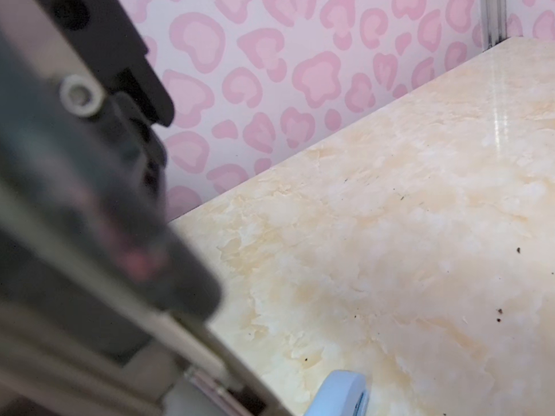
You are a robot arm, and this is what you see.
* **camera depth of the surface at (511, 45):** 620mm
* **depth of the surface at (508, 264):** 279mm
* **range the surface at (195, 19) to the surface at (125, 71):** 538mm
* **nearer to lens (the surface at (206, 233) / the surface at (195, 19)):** the surface at (206, 233)
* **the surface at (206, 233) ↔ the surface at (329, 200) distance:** 161mm
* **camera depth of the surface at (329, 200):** 466mm
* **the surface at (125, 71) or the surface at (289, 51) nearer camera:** the surface at (125, 71)
